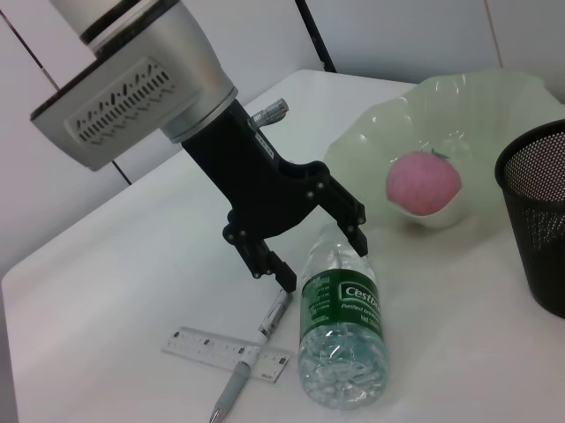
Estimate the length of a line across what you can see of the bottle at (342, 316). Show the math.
Real span ≈ 5.4 cm
Opposite edges: (301, 316), (380, 316)
Span in the image = 380 - 301 = 79 px
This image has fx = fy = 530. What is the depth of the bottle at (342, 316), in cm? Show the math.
Depth = focal length · real span / span in the image = 530 · 5.4 / 79 = 36.2 cm
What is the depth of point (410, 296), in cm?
42.1
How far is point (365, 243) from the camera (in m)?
0.414
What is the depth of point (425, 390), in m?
0.353
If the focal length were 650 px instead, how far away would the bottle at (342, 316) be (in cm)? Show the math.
Depth = focal length · real span / span in the image = 650 · 5.4 / 79 = 44.4 cm
